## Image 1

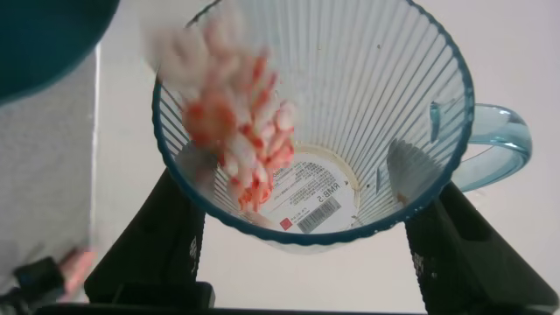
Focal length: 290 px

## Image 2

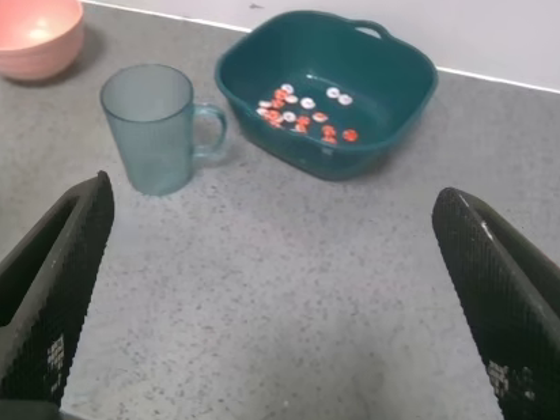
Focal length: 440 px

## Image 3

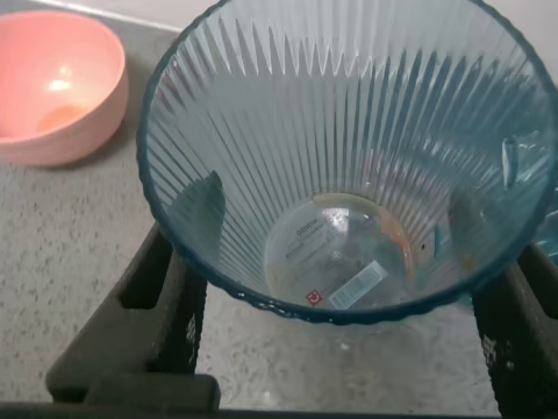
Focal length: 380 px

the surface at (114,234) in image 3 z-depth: 319 millimetres
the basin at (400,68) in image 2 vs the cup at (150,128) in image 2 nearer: The cup
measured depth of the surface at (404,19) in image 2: 609 millimetres
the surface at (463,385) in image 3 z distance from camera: 264 millimetres
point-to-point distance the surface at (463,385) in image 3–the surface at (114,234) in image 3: 295 millimetres
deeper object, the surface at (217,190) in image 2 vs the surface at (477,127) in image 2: The surface at (477,127) in image 2
